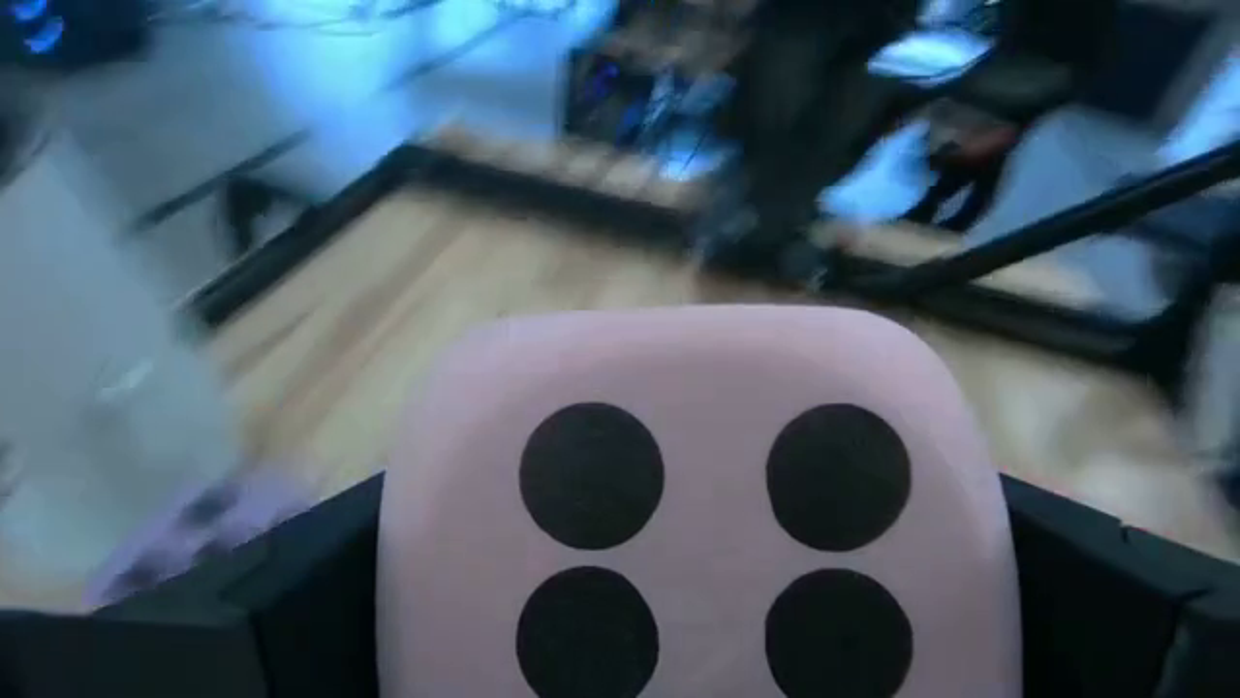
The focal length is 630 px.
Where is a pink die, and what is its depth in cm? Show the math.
Pixel: (694, 516)
Opposite edges: (384, 502), (1002, 502)
Size in pixels = 1002 - 384 = 618 px
Actual size ~ 7.5 cm
Depth = focal length * actual size / size in pixels = 630 * 7.5 / 618 = 7.6 cm
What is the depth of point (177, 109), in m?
2.510
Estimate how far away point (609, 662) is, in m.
0.072
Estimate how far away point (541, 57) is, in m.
3.438
